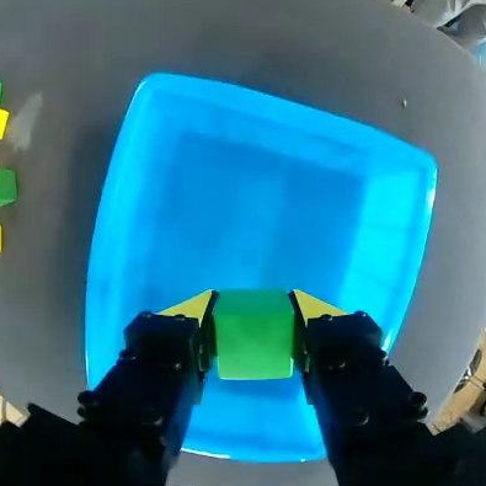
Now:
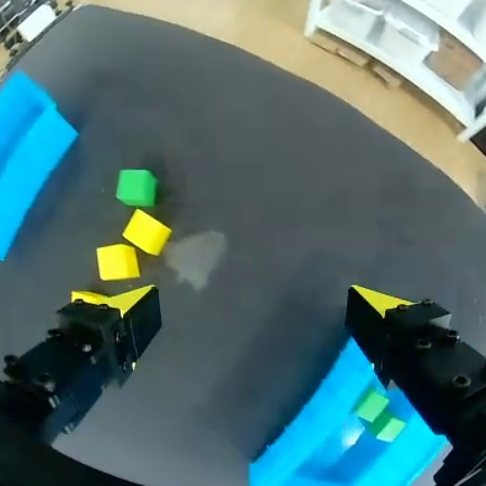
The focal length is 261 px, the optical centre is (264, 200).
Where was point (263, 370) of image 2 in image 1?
[84, 213]
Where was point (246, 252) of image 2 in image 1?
[57, 95]
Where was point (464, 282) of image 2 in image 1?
[350, 56]
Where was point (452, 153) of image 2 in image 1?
hidden
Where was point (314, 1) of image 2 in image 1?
out of view
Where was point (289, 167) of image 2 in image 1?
[94, 12]
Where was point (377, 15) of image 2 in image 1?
out of view
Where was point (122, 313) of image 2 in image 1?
on the gripper
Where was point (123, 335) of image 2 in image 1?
on the gripper
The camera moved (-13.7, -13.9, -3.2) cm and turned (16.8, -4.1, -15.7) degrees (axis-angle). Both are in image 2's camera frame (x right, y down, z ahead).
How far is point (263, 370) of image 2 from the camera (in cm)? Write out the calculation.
In image 1: (84, 213)
Lens distortion: too large to triangulate
Depth by eye ≈ 21.0 cm
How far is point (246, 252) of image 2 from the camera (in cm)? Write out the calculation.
In image 1: (57, 95)
Lens distortion: too large to triangulate
Depth by eye ≈ 24.3 cm
